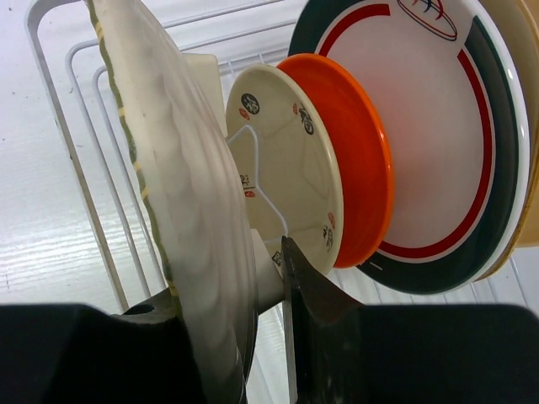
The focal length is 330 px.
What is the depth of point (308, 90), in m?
0.207
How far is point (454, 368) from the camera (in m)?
0.030
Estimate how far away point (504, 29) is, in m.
0.123
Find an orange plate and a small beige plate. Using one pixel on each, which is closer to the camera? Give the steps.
Orange plate: at (347, 111), depth ~ 18.7 cm
Small beige plate: at (281, 149), depth ~ 21.0 cm
Depths: 18.7 < 21.0
Closer to the camera: orange plate
